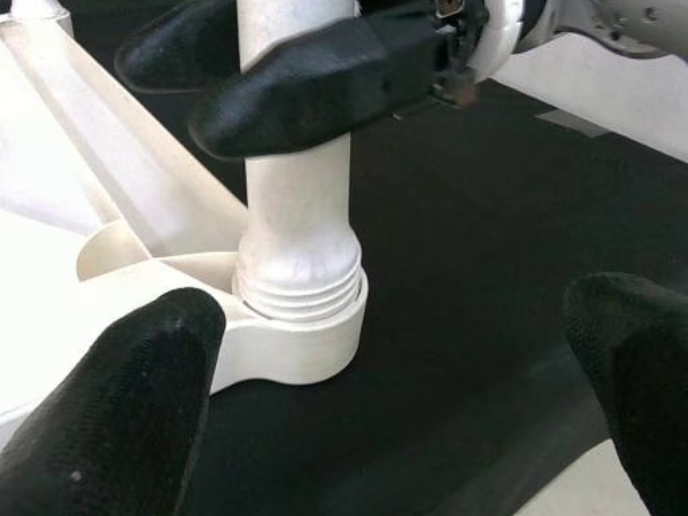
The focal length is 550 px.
The image puts the spot at pixel column 254, row 369 at a depth of 8.9 inches.
The segment joining the spot at pixel column 498, row 141 and the spot at pixel column 628, row 320 has a length of 16.0 inches.
From the lens, the spot at pixel column 91, row 390 is about 2.7 inches away.
Looking through the camera, the spot at pixel column 628, row 320 is about 3.2 inches away.
The spot at pixel column 417, row 468 lies at roughly 8.5 inches from the camera.
